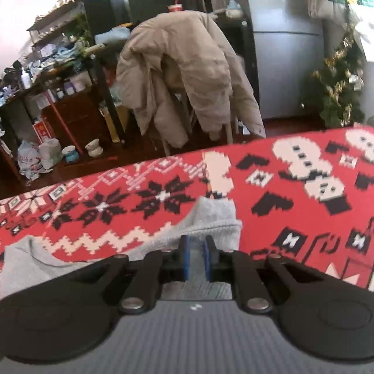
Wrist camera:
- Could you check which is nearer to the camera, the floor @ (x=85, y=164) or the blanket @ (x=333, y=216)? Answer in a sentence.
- Pretty sure it's the blanket.
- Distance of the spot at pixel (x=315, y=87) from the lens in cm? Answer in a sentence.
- It's 103.6 centimeters away.
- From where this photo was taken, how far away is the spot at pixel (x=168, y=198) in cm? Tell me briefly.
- 24.2 centimeters, roughly.
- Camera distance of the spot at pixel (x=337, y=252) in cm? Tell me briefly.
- Roughly 14.3 centimeters.
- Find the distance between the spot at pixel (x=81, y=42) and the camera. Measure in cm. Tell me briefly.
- Around 117.5 centimeters.
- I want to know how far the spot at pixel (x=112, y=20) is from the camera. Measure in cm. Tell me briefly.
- Roughly 100.0 centimeters from the viewpoint.
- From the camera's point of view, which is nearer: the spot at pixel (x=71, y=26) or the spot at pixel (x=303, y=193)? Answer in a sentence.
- That's the spot at pixel (x=303, y=193).
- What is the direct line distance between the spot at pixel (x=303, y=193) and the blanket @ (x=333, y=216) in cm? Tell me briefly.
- About 4.2 centimeters, straight-line.
